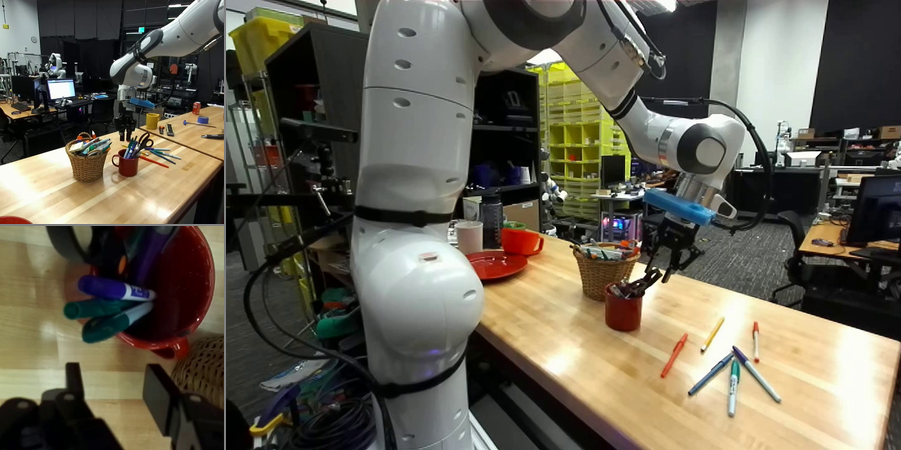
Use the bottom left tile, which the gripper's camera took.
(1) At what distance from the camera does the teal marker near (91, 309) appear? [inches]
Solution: about 6 in
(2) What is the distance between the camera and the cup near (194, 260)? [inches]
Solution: about 9 in
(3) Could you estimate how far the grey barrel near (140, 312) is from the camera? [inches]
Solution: about 8 in
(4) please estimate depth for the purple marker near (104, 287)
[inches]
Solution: about 6 in
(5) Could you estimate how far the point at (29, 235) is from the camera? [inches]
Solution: about 10 in
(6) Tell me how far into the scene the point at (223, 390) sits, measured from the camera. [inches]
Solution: about 9 in
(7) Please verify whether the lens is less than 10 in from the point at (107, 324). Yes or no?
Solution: yes
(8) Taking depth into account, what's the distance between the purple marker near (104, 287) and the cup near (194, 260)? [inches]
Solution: about 4 in
